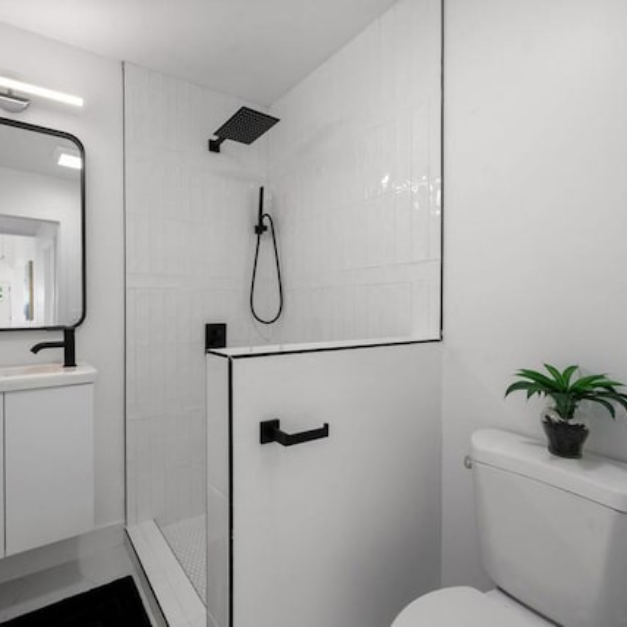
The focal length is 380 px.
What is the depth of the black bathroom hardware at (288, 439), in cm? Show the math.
Opposite edges: (259, 431), (328, 436)
Physical size ≈ 17.0 cm
Apparent size = sqrt((328 - 259)^2 + (436 - 431)^2) = 69 px
Distance from the camera = focal length * physical size / apparent size = 380 * 17.0 / 69 = 93.6 cm
